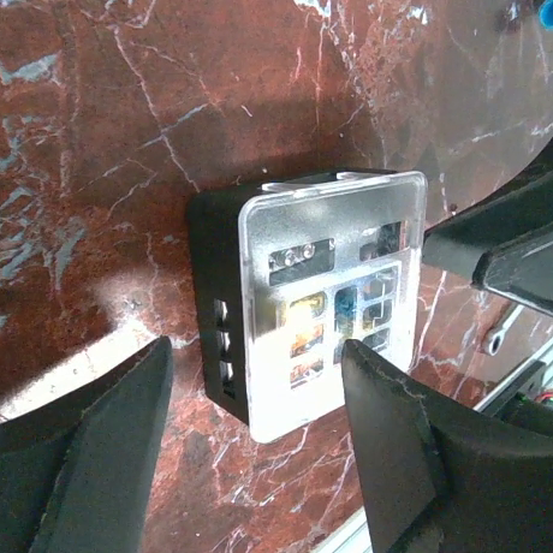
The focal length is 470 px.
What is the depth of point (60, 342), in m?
0.143
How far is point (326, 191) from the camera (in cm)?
15.0
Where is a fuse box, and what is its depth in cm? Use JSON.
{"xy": [215, 299], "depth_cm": 16.0}
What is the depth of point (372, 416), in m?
0.113
